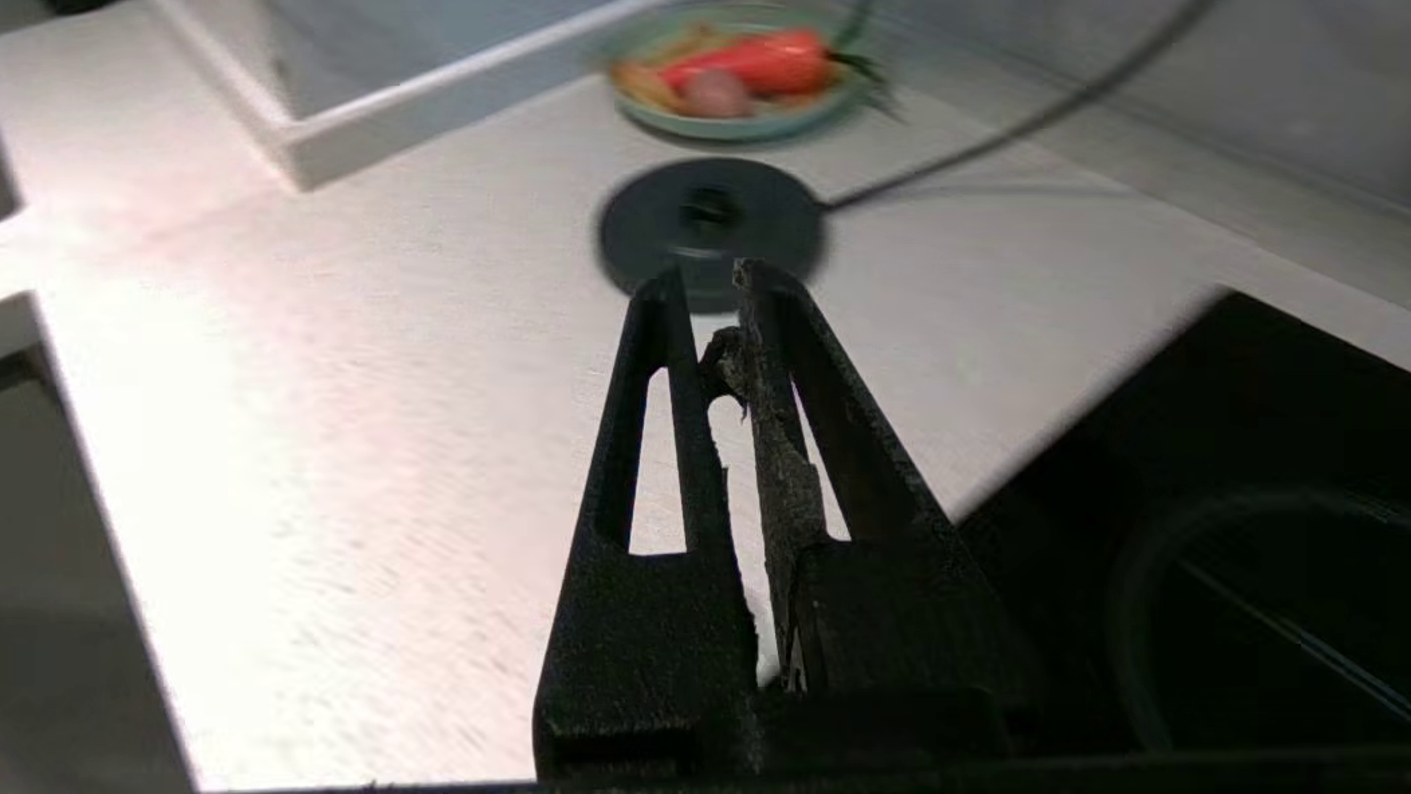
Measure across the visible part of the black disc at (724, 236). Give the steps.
Physical size ≈ 13.3 cm
Opposite edges: (600, 236), (822, 236)
Size in the image = 822 − 600 = 222 px
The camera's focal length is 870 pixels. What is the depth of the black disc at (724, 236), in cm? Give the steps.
Depth = focal length × physical size / size in the image = 870 × 13.3 / 222 = 52.1 cm
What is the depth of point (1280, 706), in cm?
30.9
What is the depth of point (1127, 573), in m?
0.351
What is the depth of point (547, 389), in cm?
44.6
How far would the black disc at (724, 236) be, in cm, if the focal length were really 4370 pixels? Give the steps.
Depth = focal length × physical size / size in the image = 4370 × 13.3 / 222 = 261.8 cm
